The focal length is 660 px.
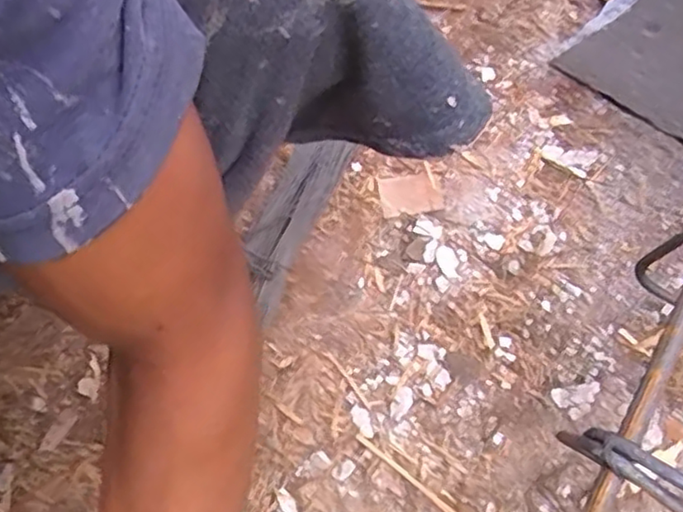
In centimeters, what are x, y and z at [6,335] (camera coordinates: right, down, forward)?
(-30.1, 7.1, 61.1)

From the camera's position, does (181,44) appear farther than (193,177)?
No

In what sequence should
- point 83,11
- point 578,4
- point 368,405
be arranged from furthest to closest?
1. point 578,4
2. point 368,405
3. point 83,11

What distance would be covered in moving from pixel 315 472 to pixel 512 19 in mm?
494

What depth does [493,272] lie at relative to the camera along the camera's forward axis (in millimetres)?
606

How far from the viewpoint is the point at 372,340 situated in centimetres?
59.0

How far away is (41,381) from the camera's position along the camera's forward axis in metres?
0.592

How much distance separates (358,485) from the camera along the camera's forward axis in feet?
1.817

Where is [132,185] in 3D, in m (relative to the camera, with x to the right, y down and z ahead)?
(-0.063, -0.021, 0.202)

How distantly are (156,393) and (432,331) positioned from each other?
36.9cm

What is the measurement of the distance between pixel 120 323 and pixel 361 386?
36.9cm

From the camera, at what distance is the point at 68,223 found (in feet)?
0.656

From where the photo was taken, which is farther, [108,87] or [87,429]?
[87,429]

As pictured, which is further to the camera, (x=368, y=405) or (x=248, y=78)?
(x=368, y=405)

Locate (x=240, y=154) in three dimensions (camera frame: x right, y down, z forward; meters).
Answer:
(-0.039, -0.039, 0.258)

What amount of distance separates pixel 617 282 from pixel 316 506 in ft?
1.081

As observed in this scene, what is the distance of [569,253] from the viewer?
1.979ft

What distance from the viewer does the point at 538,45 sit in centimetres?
66.7

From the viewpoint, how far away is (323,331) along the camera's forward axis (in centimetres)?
59.1

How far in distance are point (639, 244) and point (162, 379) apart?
0.488 metres

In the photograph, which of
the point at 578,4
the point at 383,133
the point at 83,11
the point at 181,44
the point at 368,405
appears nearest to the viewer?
the point at 83,11

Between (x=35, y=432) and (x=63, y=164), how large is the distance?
0.464m

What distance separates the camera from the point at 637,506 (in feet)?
1.774
